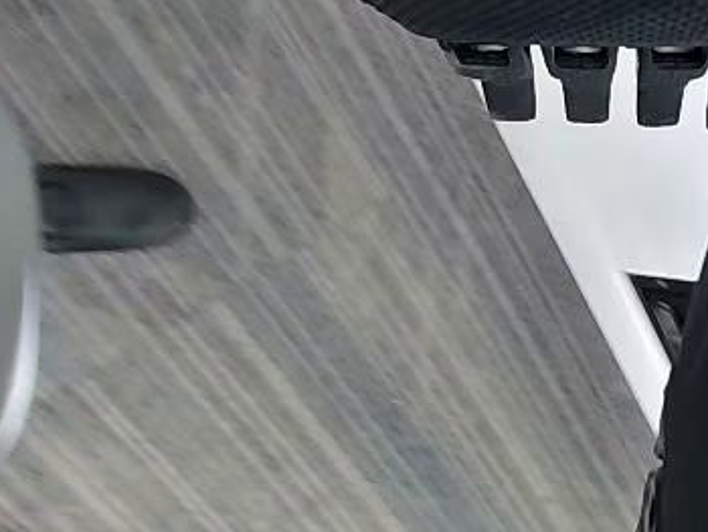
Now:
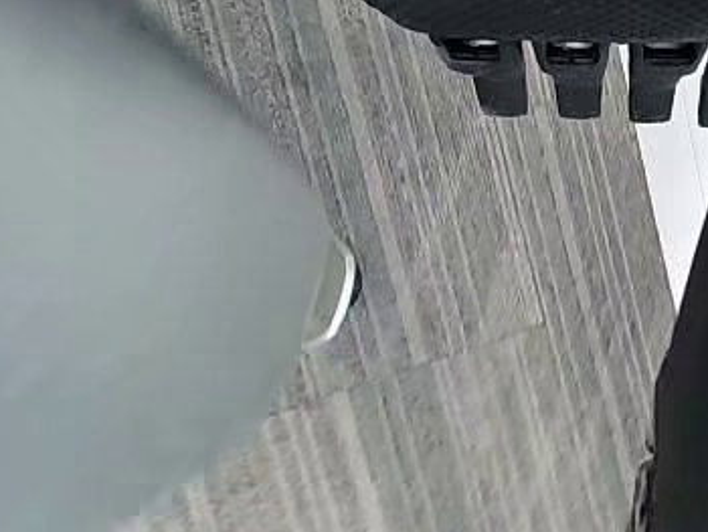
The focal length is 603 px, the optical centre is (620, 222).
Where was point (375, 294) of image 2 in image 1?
[212, 205]
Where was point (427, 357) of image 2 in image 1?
[287, 250]
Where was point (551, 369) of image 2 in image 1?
[411, 234]
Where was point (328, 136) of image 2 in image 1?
[101, 66]
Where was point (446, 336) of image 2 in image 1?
[298, 228]
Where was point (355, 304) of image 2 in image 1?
[194, 219]
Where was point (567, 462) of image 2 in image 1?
[449, 305]
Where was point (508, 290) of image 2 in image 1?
[346, 173]
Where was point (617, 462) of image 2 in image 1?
[494, 294]
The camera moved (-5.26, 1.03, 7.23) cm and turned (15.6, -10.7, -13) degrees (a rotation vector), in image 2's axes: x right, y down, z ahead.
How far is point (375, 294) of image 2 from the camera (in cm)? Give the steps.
Match in image 1: (212, 205)
Lens distortion: small
Without the rotation = (212, 205) rotated by (-15.6, 10.7, 13) degrees = (351, 292)
Shift in x = 351 − 375 = -24 px
Pixels from centre = 351 − 620 = -269 px
Depth = (focal length × move right − pixels from centre × move ahead) ÷ shift = (603 × (-5.26) − (-269) × 7.23) ÷ (-24) = (-3171.78 − (-1944.87)) ÷ (-24) = -1226.91 ÷ (-24) = 51.1 cm
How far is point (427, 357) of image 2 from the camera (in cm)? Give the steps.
Match in image 1: (287, 250)
Lens distortion: small
Without the rotation = (287, 250) rotated by (-15.6, 10.7, 13) degrees = (397, 349)
Shift in x = 397 − 427 = -30 px
Pixels from centre = 397 − 620 = -223 px
Depth = (focal length × move right − pixels from centre × move ahead) ÷ shift = (603 × (-5.26) − (-223) × 7.23) ÷ (-30) = (-3171.78 − (-1612.29)) ÷ (-30) = -1559.49 ÷ (-30) = 52.0 cm
